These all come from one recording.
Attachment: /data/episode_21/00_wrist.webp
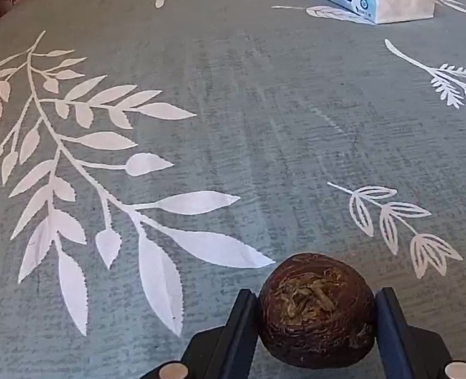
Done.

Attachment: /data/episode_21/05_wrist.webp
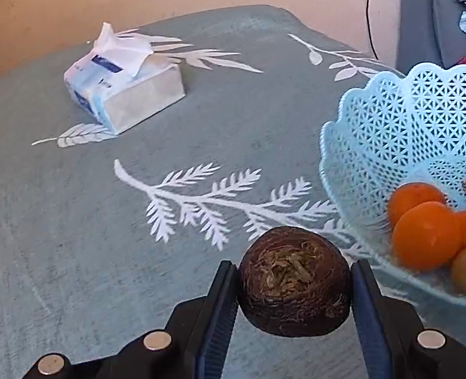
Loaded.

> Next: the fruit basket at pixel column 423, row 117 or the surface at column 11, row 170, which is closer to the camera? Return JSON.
{"estimate": "fruit basket at pixel column 423, row 117"}
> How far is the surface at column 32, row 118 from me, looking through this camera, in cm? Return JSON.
{"estimate_cm": 40.2}
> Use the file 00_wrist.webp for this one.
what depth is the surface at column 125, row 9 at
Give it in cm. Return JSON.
{"estimate_cm": 39.8}
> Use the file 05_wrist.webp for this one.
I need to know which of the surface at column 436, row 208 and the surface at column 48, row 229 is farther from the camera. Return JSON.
{"estimate": "surface at column 48, row 229"}
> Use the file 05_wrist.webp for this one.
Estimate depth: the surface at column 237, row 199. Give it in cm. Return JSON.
{"estimate_cm": 27.5}
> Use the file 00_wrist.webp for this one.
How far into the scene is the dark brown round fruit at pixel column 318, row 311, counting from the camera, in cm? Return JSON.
{"estimate_cm": 10.3}
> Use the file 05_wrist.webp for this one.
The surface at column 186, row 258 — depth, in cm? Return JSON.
{"estimate_cm": 24.2}
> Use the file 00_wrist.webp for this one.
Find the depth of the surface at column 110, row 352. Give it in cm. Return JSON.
{"estimate_cm": 14.1}
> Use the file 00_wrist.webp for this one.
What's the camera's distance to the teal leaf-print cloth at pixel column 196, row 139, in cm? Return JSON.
{"estimate_cm": 23.1}
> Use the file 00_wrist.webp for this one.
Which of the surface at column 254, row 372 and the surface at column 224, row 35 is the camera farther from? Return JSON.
{"estimate": "surface at column 224, row 35"}
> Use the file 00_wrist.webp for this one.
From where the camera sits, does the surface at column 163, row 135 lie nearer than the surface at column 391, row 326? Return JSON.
{"estimate": false}
